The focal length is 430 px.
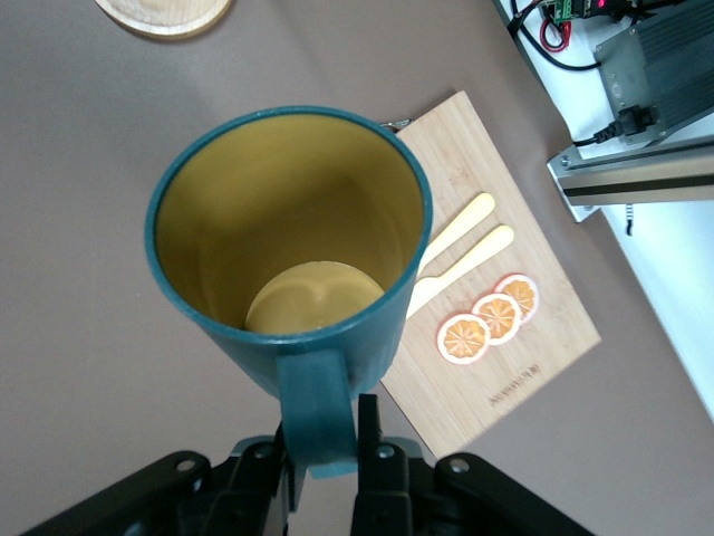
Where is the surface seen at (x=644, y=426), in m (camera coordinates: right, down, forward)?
(0.366, 0.197, 0.553)

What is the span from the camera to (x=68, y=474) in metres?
0.422

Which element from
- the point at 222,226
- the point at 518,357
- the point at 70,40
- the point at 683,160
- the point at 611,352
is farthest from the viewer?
the point at 611,352

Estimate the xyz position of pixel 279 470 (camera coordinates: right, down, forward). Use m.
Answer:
(-0.021, 0.051, 0.110)

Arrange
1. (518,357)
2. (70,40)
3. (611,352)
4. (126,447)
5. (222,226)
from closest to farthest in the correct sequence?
(222,226), (70,40), (126,447), (518,357), (611,352)

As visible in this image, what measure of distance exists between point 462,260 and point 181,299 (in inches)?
14.96

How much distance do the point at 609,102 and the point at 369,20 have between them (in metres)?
0.295

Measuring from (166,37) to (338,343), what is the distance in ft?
1.308

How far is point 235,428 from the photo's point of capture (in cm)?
45.0

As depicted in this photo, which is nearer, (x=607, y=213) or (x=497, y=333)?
(x=497, y=333)

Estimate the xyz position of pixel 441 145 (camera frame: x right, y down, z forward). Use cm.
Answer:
(8.3, -13.0, 44.3)

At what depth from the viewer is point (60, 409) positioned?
0.414 m

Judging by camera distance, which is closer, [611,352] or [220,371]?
[220,371]

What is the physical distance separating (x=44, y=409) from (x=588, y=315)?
1.923ft

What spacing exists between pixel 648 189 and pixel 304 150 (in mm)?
354

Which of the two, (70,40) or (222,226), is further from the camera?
(70,40)

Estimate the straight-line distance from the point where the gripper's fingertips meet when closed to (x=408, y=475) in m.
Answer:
0.059

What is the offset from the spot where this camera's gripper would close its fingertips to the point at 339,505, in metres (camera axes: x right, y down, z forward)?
(-0.013, 0.199, 0.319)

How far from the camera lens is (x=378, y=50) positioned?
43.4 centimetres

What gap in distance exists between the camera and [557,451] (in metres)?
0.530

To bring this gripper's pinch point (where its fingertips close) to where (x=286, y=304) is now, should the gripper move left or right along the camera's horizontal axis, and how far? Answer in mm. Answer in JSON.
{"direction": "left", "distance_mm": 25}

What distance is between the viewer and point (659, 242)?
52.5 centimetres

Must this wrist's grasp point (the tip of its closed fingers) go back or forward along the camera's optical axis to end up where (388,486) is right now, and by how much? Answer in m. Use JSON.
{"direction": "back", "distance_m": 0.066}

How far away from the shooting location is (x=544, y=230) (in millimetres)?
491

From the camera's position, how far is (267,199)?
0.164 m

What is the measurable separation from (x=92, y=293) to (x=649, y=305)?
62.7 centimetres

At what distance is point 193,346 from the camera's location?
17.00 inches
